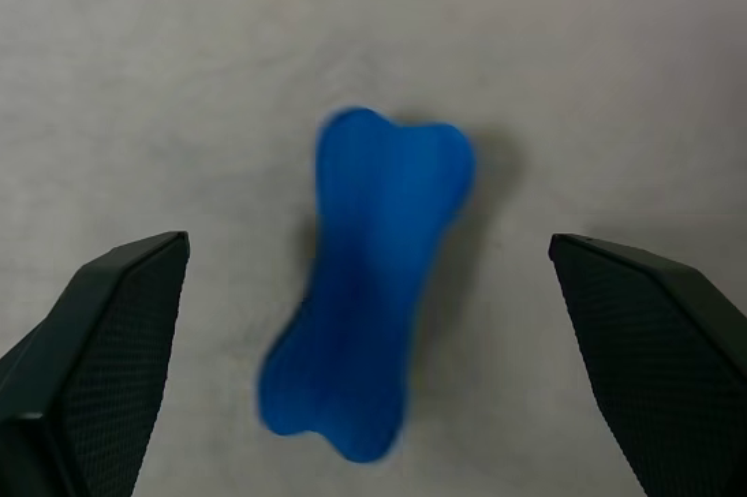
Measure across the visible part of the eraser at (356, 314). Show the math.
Real size ≈ 6.6 cm
Opposite edges: (326, 438), (404, 125)
Size in the image = √((404 − 326)² + (438 − 125)²) = 323 px
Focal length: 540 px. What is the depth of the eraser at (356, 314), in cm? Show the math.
Distance from the camera = focal length × real size / size in the image = 540 × 6.6 / 323 = 11.0 cm
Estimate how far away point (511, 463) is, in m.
0.104
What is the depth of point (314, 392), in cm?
10.8
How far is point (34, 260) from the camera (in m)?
0.141
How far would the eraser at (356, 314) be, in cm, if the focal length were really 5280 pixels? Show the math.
Distance from the camera = focal length × real size / size in the image = 5280 × 6.6 / 323 = 107.9 cm
